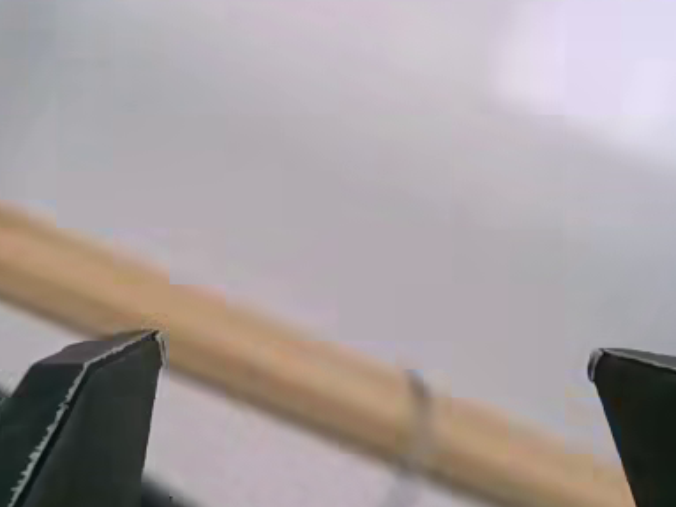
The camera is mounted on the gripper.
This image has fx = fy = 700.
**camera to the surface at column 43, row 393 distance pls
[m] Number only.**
0.072

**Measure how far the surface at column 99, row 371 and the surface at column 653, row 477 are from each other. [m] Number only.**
0.070

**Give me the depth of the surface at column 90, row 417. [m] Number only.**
0.072

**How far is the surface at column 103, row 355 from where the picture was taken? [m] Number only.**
0.081

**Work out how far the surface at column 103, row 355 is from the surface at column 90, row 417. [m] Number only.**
0.010

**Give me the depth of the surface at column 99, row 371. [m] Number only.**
0.077

